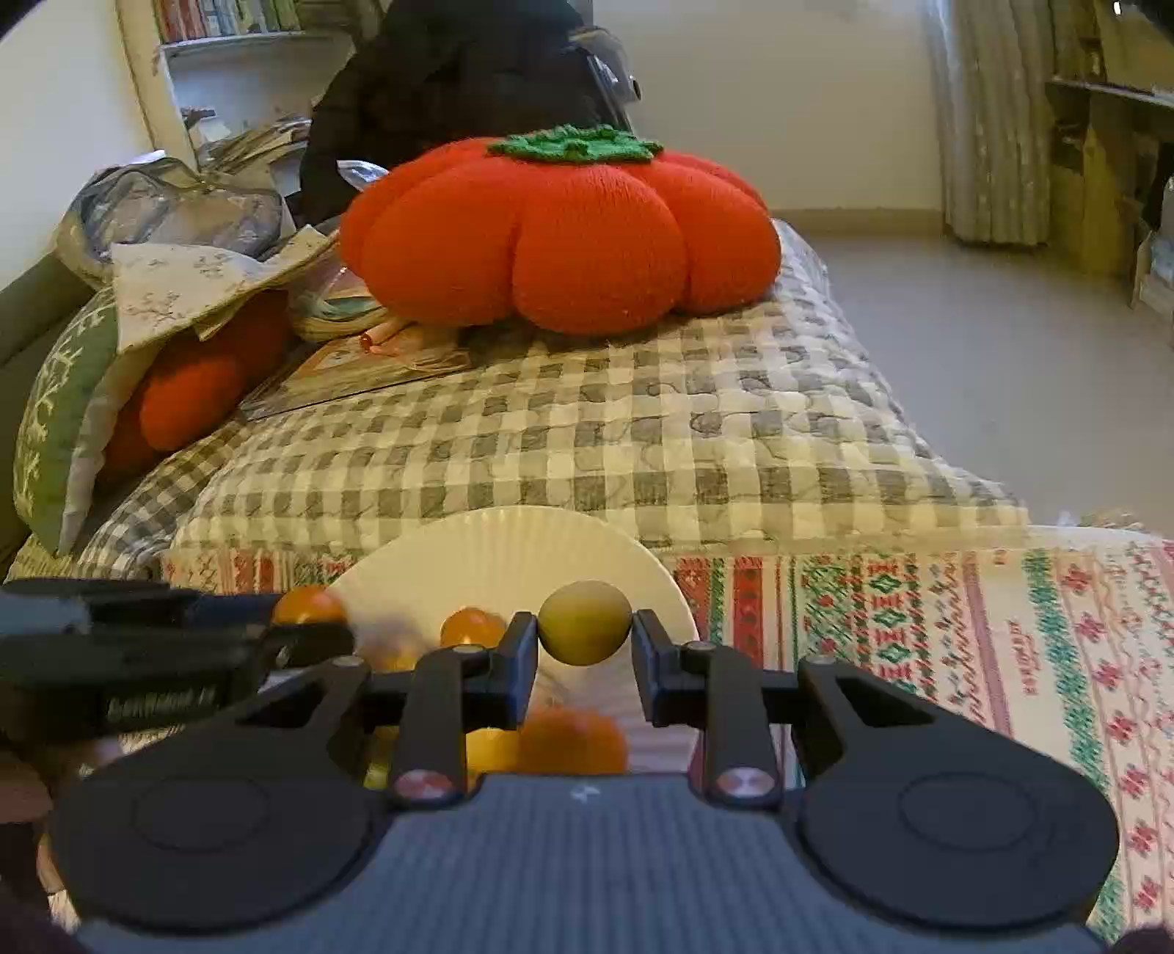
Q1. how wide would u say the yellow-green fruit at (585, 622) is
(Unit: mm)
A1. 22mm.

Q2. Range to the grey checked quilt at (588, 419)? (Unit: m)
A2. 0.276m.

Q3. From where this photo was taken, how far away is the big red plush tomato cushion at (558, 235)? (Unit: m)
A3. 0.289m.

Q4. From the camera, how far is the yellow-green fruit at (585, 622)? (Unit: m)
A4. 0.125m.

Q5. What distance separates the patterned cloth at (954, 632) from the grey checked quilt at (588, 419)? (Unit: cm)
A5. 20.5cm.

